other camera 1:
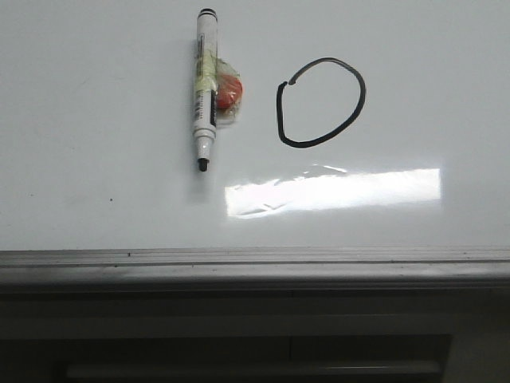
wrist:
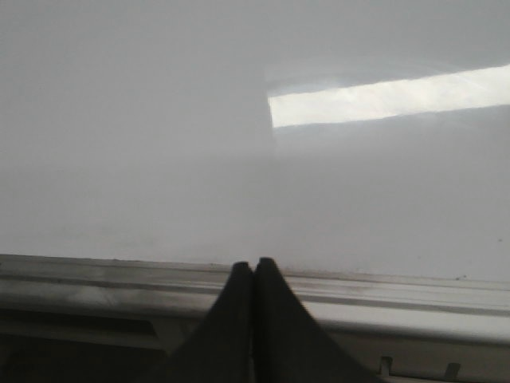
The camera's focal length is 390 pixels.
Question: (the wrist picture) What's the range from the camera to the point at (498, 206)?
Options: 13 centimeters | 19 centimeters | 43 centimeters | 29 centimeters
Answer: 19 centimeters

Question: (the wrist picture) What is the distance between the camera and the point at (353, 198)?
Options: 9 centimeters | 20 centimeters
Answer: 20 centimeters

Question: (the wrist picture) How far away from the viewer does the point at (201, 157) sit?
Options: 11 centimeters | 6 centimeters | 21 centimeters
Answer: 21 centimeters

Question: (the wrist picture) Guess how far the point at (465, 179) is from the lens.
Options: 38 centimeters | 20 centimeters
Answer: 20 centimeters

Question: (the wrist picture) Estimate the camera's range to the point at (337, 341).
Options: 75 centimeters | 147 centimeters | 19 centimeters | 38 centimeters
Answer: 19 centimeters

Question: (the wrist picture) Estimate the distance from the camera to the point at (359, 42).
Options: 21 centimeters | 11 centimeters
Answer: 21 centimeters

